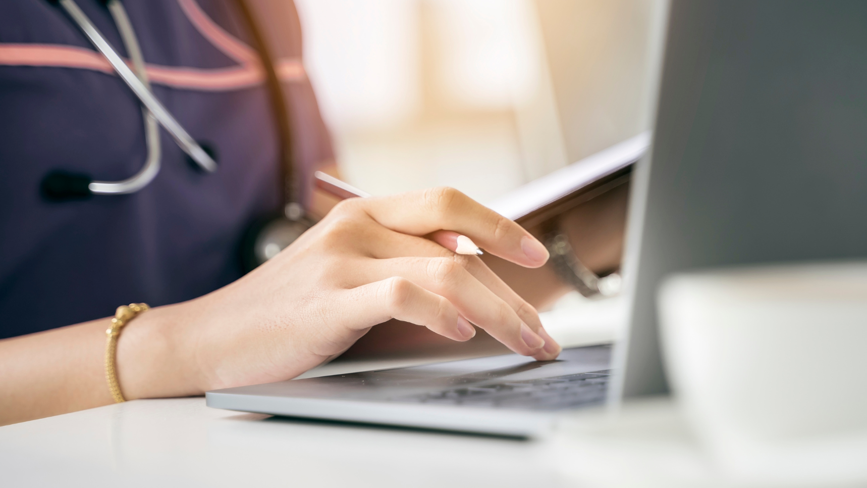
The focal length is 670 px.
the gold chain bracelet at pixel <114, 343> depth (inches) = 10.1
